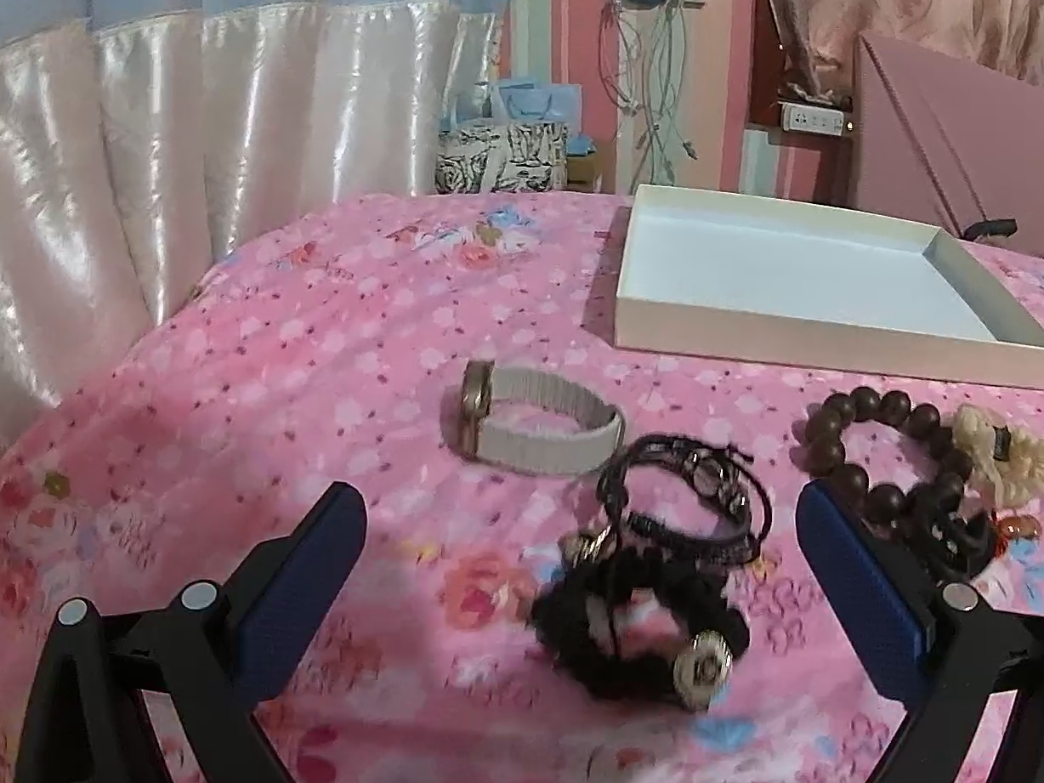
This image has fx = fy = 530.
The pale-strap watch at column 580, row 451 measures 3 inches across.
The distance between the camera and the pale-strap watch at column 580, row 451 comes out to 9 inches.
